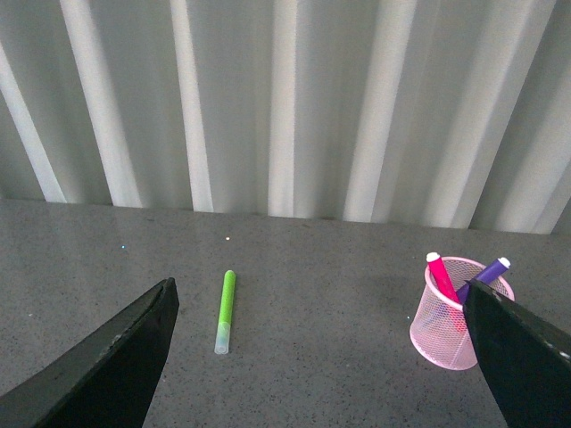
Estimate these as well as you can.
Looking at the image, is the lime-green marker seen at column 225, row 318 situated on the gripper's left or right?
Looks like left.

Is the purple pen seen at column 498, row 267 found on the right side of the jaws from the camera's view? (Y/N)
Y

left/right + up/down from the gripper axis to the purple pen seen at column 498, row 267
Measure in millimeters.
Move 219 mm right and 164 mm down.

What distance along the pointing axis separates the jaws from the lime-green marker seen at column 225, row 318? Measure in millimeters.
243 mm or so.

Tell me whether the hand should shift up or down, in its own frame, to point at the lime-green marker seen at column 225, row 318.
It's down.

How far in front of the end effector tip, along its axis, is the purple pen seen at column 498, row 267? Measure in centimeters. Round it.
Still 22 cm.

